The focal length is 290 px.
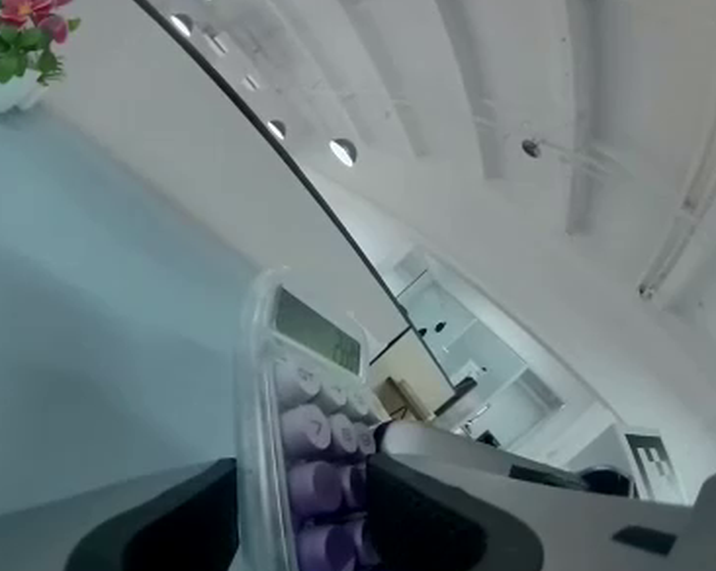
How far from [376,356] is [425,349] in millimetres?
439

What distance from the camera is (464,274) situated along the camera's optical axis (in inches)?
155.08

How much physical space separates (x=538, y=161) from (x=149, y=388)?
415.0 cm

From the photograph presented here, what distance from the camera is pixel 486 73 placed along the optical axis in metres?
2.920

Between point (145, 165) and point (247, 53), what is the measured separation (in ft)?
20.575

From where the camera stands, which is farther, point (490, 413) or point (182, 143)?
point (490, 413)

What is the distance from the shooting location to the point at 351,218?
533.2 cm

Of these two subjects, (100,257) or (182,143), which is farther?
(182,143)

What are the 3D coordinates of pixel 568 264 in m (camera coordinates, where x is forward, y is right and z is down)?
(3.377, 2.593, -0.285)

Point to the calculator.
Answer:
[304, 483]

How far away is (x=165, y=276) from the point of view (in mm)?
306

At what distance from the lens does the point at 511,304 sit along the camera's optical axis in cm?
350.1

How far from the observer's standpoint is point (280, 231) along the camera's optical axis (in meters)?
0.725

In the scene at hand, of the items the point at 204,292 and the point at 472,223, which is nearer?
the point at 204,292

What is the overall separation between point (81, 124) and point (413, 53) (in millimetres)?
4221

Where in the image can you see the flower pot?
(2, 26)

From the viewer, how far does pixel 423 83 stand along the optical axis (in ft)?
12.116

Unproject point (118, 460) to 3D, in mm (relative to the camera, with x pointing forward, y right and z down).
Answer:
(111, -128, 96)

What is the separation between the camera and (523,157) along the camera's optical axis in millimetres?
3449
